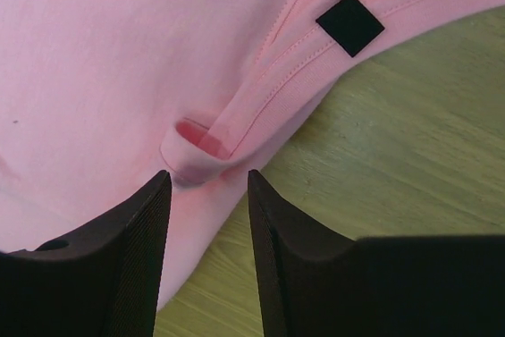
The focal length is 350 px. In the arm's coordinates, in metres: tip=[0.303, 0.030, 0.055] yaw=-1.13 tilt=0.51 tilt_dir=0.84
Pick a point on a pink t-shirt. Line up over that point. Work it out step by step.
Pink t-shirt: at (113, 49)
Where the gripper would land: (218, 157)
Offset right in the picture ≈ -0.055 m
Offset up in the picture ≈ 0.046 m
Picture right, in the arm's axes = (cos(yaw), sin(yaw)) = (cos(-1.13), sin(-1.13)) = (0.427, -0.904)
Picture up, in the arm's axes = (-sin(yaw), cos(yaw)) = (0.904, 0.427)
Move = offset right · picture right + offset up · picture up = -0.055 · (0.427, -0.904) + 0.046 · (0.904, 0.427) = (0.018, 0.069) m
New position = tip + move = (0.303, 0.030) + (0.018, 0.069) = (0.321, 0.099) m
Distance to move = √(0.018² + 0.069²) = 0.071 m
Lined up before the move (within 0.02 m)? 0.071 ≥ 0.02, so no
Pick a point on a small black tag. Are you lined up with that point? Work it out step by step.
Small black tag: at (349, 22)
Where the gripper would land: (218, 157)
Offset right in the picture ≈ 0.052 m
Offset up in the picture ≈ 0.061 m
Picture right, in the arm's axes = (cos(yaw), sin(yaw)) = (cos(-1.13), sin(-1.13)) = (0.427, -0.904)
Picture up, in the arm's axes = (-sin(yaw), cos(yaw)) = (0.904, 0.427)
Move = offset right · picture right + offset up · picture up = 0.052 · (0.427, -0.904) + 0.061 · (0.904, 0.427) = (0.077, -0.021) m
New position = tip + move = (0.303, 0.030) + (0.077, -0.021) = (0.380, 0.009) m
Distance to move = √(0.077² + (-0.021)²) = 0.080 m
Lined up (within 0.02 m)? 0.080 ≥ 0.02, so no
